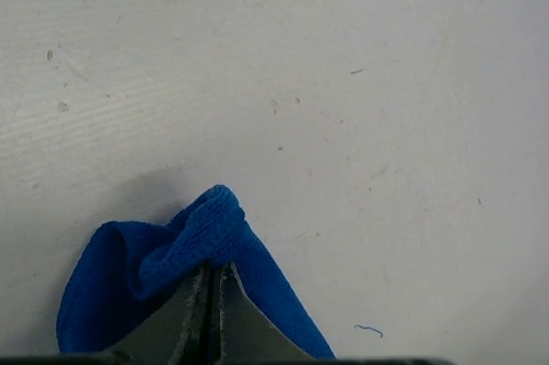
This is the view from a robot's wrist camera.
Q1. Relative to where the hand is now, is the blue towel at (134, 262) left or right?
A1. I'm going with left.

